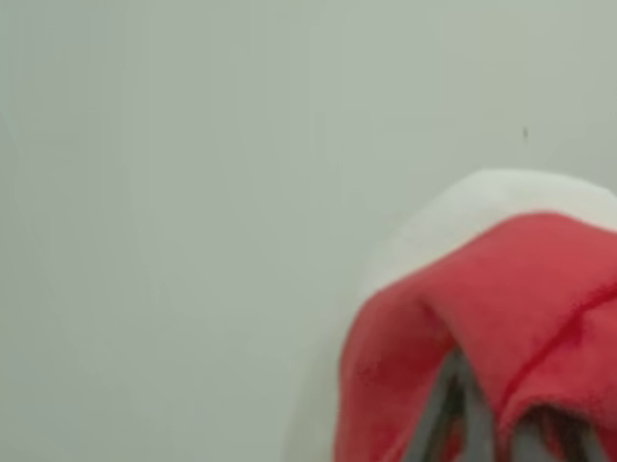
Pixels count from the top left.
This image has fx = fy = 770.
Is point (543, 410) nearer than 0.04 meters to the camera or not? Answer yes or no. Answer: no
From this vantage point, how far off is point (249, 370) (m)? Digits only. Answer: 0.651
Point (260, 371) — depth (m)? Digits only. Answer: 0.654
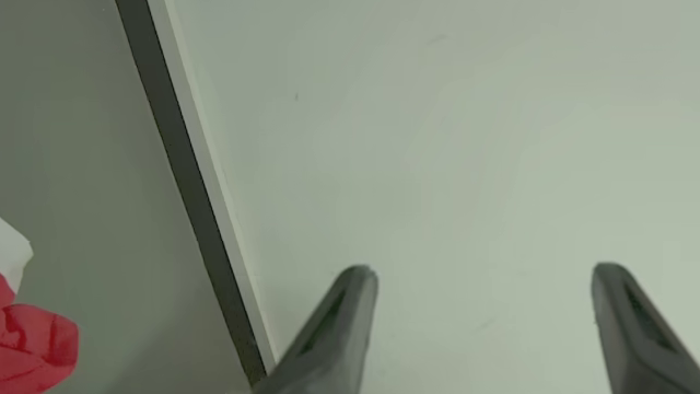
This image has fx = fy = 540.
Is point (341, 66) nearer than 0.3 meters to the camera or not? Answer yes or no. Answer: no
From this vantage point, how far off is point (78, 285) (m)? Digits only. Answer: 0.676
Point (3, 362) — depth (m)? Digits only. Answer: 0.385
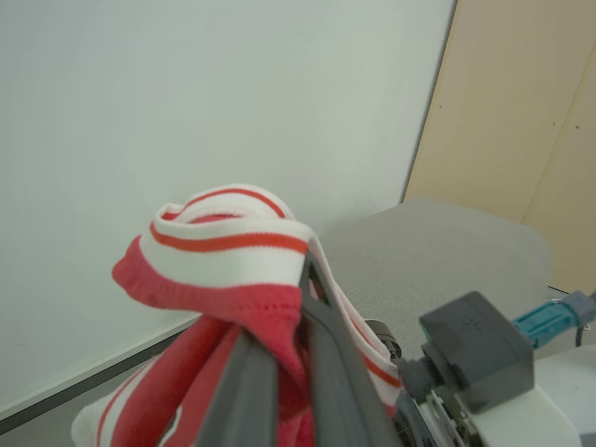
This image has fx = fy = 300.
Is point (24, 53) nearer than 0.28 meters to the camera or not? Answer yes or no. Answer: no
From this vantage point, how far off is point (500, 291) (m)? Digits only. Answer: 0.651
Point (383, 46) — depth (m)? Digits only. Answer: 1.146
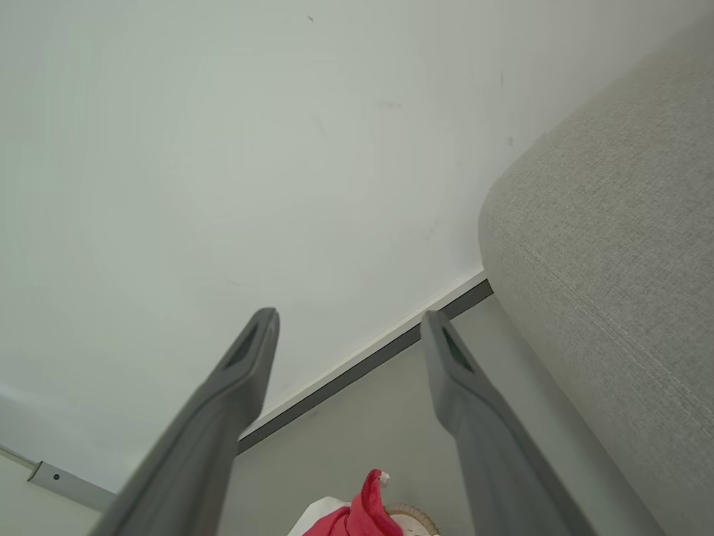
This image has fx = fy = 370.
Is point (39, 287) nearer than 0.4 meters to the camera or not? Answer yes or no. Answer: no
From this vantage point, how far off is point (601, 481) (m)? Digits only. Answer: 0.428
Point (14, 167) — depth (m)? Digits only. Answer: 0.585
